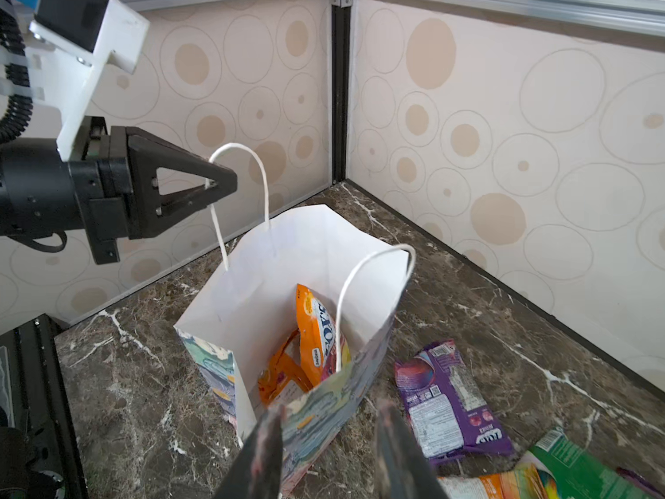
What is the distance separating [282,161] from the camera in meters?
0.751

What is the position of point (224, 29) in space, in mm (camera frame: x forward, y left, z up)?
(517, 189, 359)

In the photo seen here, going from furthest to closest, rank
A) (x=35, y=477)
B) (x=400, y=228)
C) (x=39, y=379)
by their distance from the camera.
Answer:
1. (x=400, y=228)
2. (x=39, y=379)
3. (x=35, y=477)

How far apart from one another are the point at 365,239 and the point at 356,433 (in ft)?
0.924

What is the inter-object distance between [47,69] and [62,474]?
1.556ft

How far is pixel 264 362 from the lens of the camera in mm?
419

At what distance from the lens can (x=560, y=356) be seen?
50.9cm

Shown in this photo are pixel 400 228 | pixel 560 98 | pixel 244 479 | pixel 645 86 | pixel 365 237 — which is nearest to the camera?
pixel 244 479

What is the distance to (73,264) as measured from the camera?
54.5 centimetres

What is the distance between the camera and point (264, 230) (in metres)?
0.322

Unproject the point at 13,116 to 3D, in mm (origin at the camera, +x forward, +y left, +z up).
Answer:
(168, 182, 71)

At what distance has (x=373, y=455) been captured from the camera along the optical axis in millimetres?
412

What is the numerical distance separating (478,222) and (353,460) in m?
0.478

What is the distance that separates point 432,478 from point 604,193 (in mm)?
553

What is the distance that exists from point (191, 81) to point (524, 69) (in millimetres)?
543

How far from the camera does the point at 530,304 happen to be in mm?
585

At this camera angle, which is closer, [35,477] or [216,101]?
[35,477]

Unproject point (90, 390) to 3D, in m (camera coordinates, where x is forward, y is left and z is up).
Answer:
(0.467, 0.386, -0.211)

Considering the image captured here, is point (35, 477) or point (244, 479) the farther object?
point (35, 477)

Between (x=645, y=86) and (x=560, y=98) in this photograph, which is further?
(x=560, y=98)

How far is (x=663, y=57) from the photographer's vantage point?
0.346m

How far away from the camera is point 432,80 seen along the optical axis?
565 mm

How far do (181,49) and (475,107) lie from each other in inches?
20.04
